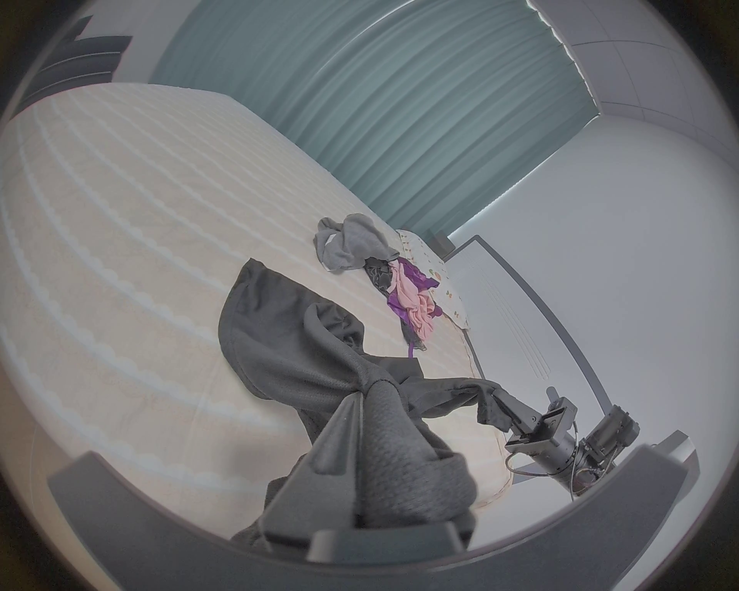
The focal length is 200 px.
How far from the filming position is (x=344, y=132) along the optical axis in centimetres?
121.6

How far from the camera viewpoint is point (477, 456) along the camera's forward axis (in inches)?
17.11

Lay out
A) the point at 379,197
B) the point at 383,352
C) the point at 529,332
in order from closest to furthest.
1. the point at 383,352
2. the point at 529,332
3. the point at 379,197

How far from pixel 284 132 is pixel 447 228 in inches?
62.85

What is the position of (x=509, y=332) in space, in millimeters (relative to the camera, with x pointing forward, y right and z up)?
(847, 687, -179)

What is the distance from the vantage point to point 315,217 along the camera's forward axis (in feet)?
1.904

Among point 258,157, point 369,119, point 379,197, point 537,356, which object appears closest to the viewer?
point 258,157

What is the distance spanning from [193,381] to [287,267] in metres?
0.257

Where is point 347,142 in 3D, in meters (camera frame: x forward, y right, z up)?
(1.265, -0.161, 1.151)

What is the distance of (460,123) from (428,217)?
2.706 feet

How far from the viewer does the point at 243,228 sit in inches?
13.09

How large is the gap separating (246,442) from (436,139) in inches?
72.06

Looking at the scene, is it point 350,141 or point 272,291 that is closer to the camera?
point 272,291

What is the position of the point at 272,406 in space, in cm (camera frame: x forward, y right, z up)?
(20.6, -11.6, -13.3)

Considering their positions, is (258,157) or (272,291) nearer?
(272,291)

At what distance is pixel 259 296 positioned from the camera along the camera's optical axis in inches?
10.42

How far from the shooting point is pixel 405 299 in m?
0.606

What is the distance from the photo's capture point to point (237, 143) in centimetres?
49.0

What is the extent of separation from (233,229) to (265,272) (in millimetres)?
121

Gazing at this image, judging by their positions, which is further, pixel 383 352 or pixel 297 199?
pixel 297 199

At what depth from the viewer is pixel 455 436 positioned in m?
0.426

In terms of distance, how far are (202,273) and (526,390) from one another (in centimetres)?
105.7

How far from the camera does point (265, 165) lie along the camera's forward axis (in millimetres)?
551
